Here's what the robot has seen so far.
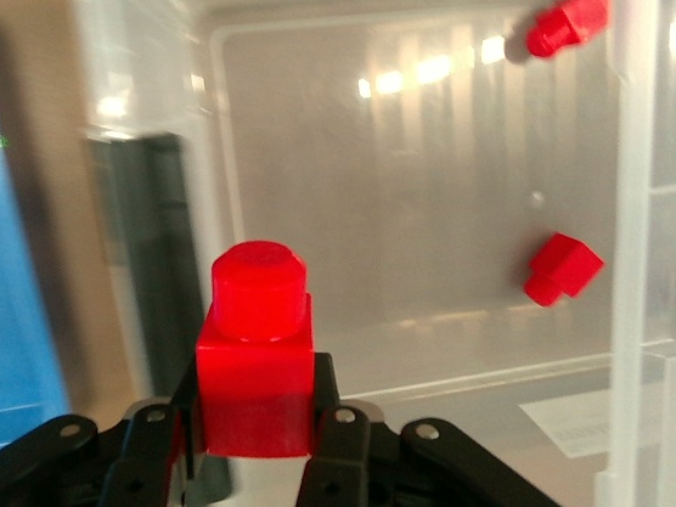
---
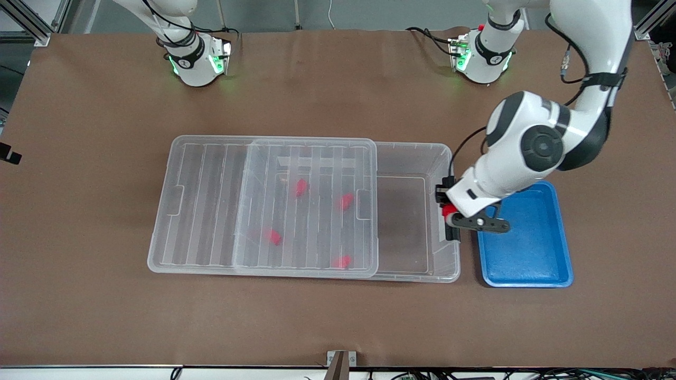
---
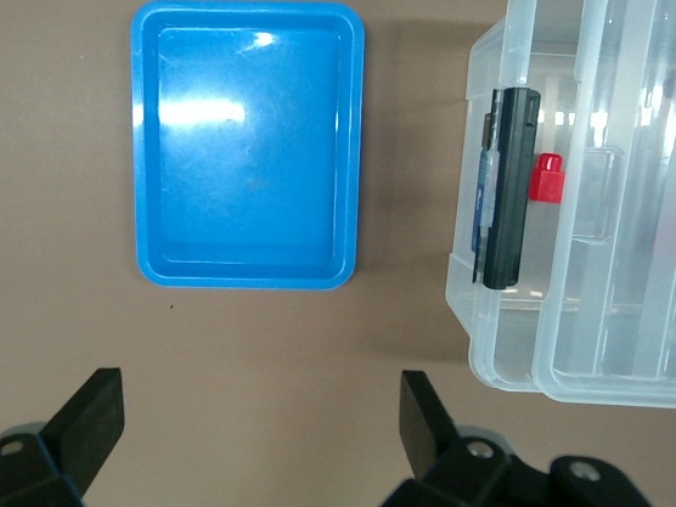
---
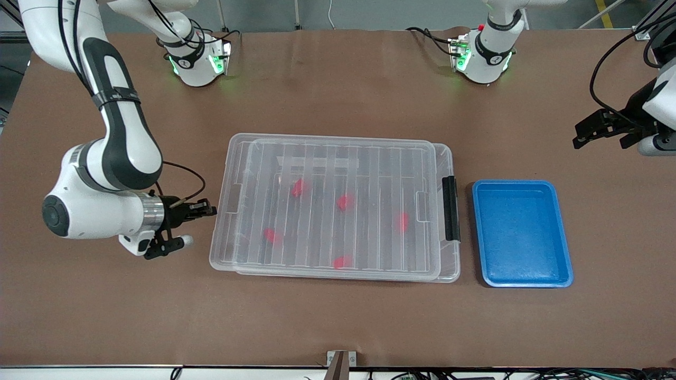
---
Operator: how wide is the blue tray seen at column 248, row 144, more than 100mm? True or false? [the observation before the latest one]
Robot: true
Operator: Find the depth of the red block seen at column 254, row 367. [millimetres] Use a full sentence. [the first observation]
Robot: Seen from the camera, the red block seen at column 254, row 367 lies at a depth of 123mm.
